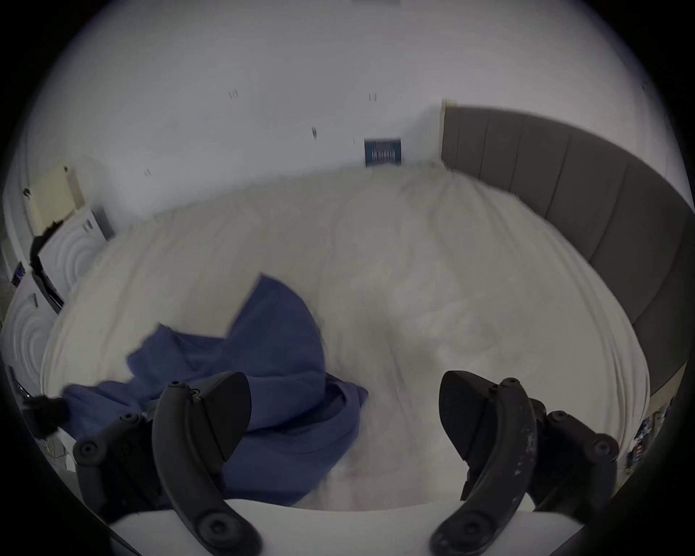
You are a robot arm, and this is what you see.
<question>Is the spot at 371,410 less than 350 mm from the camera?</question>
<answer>yes</answer>
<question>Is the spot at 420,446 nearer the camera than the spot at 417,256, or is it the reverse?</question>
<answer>the spot at 420,446</answer>
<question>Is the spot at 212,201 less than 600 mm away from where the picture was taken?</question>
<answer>no</answer>
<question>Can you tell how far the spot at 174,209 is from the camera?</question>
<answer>783 mm</answer>
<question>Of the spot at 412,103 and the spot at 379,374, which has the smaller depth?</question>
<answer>the spot at 379,374</answer>
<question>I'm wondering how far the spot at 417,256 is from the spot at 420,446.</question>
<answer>264 mm</answer>
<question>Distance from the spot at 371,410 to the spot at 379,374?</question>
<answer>39 mm</answer>
